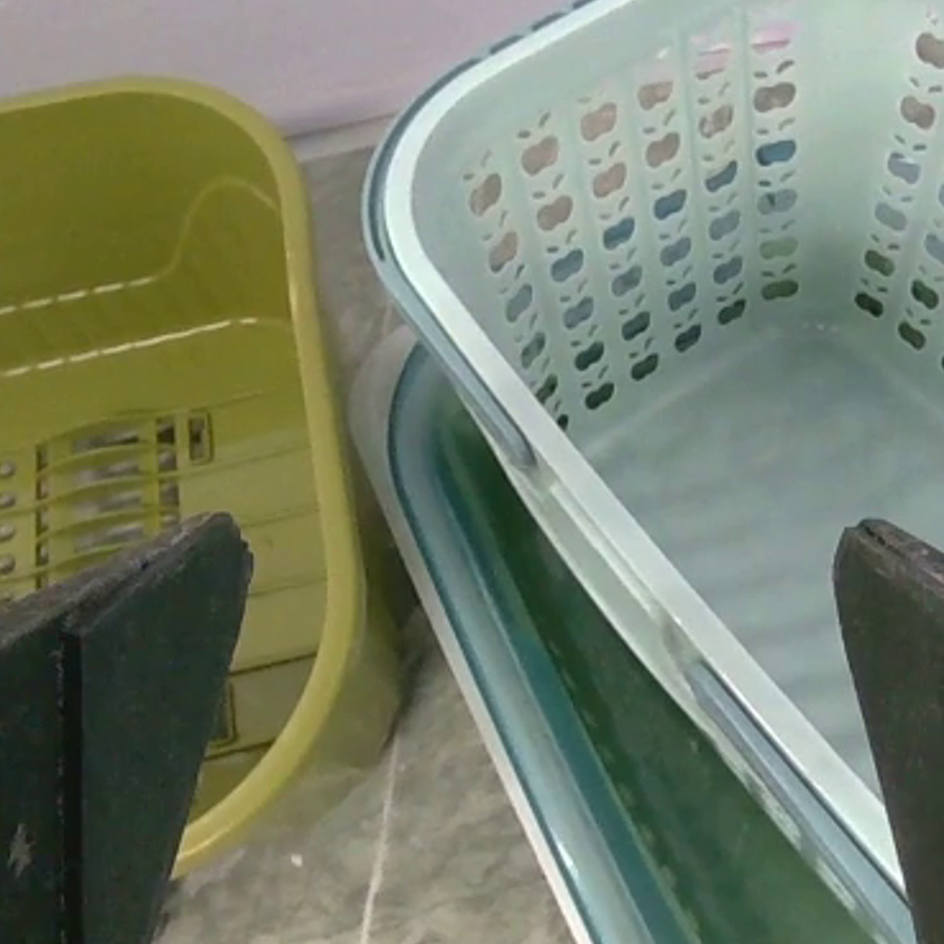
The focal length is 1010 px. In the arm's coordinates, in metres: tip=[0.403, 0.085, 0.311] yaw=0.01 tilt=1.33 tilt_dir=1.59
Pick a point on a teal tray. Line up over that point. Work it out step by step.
Teal tray: pixel (715, 922)
Spot straight below the gripper: (614, 754)
Gap right in the image ≈ 0.036 m
Gap up in the image ≈ -0.056 m
Image right, in the arm's axes = (cos(yaw), sin(yaw)) = (cos(0.01), sin(0.01)) = (1.000, 0.010)
Image up, in the arm's axes = (-sin(yaw), cos(yaw)) = (-0.010, 1.000)
Move = gap right · image right + gap up · image up = 0.036 · (1.000, 0.010) + (-0.056) · (-0.010, 1.000) = (0.037, -0.056) m
New position = tip + move = (0.403, 0.085) + (0.037, -0.056) = (0.440, 0.029) m
Length of the move = √(0.037² + (-0.056)²) = 0.067 m
Lined up already (within 0.02 m)? 0.067 ≥ 0.02, so no
